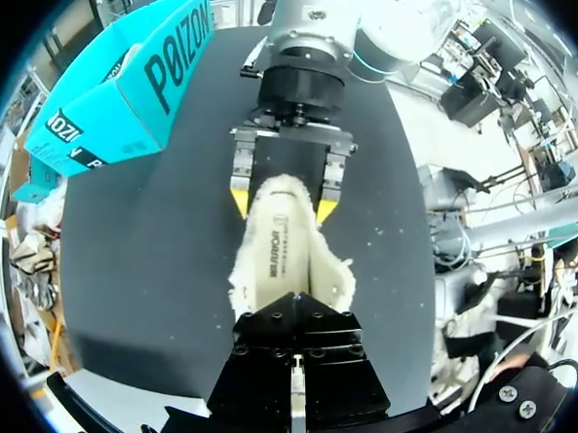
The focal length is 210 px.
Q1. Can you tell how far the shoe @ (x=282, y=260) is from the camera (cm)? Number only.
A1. 22.4

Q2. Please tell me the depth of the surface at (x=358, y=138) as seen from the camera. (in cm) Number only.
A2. 30.9

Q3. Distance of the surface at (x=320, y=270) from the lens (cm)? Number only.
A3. 16.2

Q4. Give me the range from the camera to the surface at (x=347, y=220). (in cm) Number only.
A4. 27.2

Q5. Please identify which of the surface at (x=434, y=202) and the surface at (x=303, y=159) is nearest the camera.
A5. surface at (x=303, y=159)

